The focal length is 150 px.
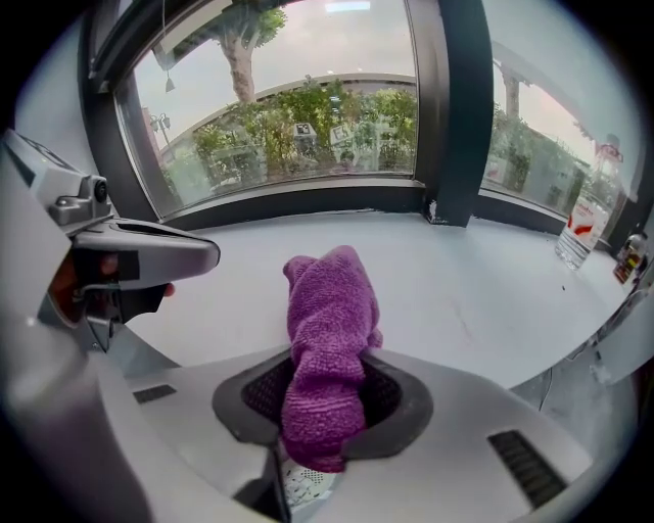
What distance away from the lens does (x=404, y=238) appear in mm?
215

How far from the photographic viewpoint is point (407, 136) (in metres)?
0.24

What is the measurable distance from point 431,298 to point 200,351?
257mm

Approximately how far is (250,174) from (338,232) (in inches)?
11.57

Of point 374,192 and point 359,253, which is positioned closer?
point 359,253

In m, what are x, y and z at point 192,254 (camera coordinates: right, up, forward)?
(-0.099, 0.007, 0.093)

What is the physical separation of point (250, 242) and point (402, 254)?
0.25 metres

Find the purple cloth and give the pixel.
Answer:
(327, 322)

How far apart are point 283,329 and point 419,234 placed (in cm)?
23.0

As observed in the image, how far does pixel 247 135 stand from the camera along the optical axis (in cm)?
27.8

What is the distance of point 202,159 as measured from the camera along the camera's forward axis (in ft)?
1.05

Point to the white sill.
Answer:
(491, 296)

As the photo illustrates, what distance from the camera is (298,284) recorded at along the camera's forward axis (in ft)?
0.31

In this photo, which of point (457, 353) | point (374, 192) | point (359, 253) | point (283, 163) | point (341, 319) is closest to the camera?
point (341, 319)

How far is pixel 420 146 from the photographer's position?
22.5 cm

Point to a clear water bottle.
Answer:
(586, 221)

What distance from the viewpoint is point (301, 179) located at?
0.33 m

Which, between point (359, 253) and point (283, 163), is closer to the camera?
point (359, 253)

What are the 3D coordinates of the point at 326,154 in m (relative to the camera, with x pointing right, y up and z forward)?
(-0.001, 0.240, 0.296)

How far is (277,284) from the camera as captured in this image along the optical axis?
185 millimetres
